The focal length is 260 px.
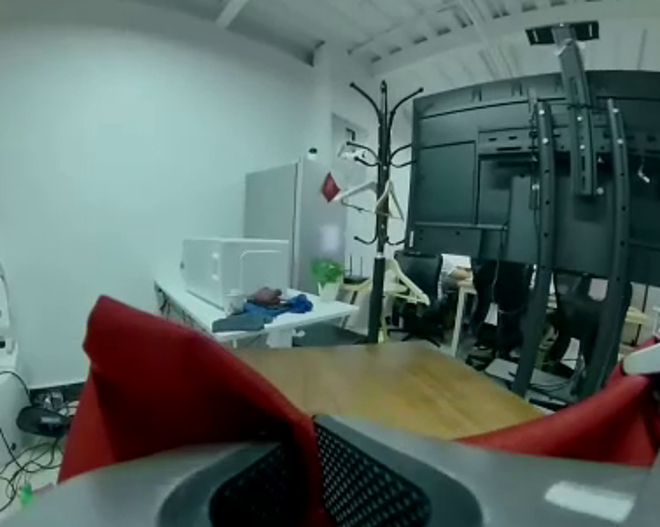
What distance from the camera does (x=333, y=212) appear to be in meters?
1.678

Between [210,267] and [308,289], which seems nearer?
[210,267]

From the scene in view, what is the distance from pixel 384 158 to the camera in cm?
105.5

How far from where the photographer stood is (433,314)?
2.456m

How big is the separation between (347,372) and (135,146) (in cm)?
167.2

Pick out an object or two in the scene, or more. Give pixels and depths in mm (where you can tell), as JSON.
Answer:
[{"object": "table", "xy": [408, 384], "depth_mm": 505}, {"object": "red cloth", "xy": [165, 384]}]

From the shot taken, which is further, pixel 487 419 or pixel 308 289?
pixel 308 289

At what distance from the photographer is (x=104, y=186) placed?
115.9 cm

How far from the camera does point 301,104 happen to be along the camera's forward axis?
2.087m

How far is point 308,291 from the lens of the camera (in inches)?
60.63

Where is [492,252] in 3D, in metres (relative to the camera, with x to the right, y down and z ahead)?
(0.552, -0.043, 0.834)

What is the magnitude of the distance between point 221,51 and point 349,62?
119.4 cm

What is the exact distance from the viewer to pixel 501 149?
2.483 feet

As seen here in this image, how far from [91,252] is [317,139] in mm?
1839

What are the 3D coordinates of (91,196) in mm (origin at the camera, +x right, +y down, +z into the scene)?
(-1301, -407, 1115)

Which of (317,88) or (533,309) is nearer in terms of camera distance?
(533,309)

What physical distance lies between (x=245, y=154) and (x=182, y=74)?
2.315 feet

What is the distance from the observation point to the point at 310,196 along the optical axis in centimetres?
150.8
